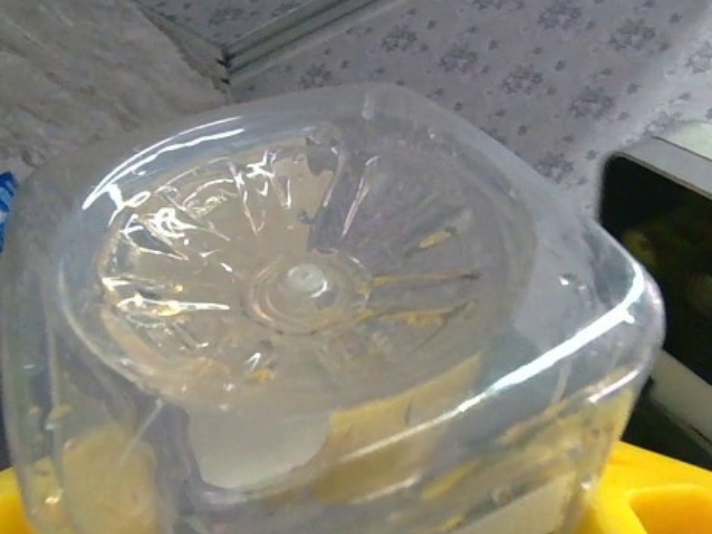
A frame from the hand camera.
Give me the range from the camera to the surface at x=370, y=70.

0.809 m

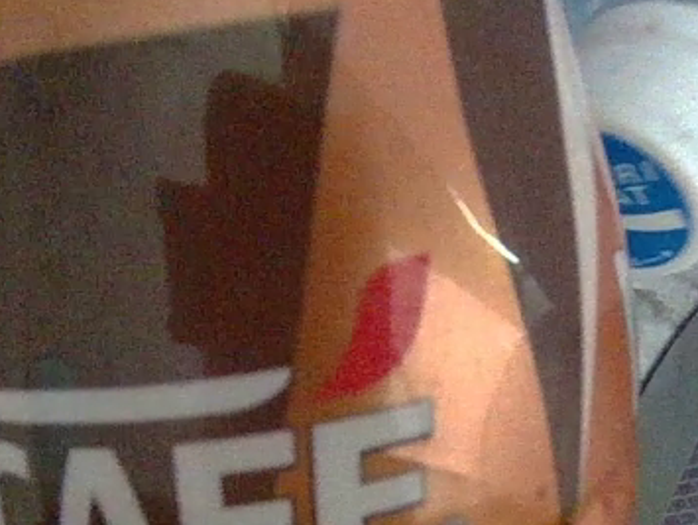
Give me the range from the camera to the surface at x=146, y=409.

0.050 m

